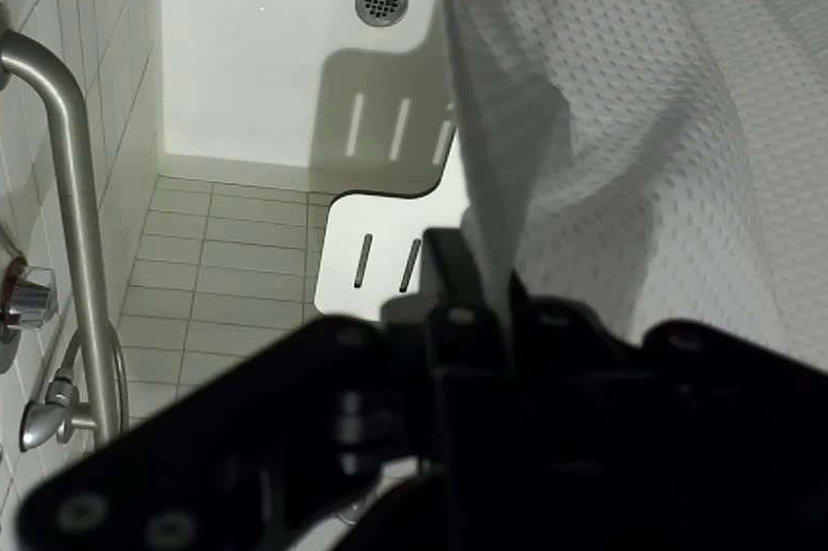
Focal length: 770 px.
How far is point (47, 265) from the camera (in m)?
0.973
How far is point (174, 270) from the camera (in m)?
1.689
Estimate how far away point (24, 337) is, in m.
0.919
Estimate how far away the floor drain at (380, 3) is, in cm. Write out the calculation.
Physical size ≈ 11.3 cm
Endpoints: (355, 3), (407, 3)
Apparent size = 407 − 355 = 52 px
Distance from the camera = focal length × physical size ÷ apparent size = 770 × 11.3 ÷ 52 = 167.3 cm
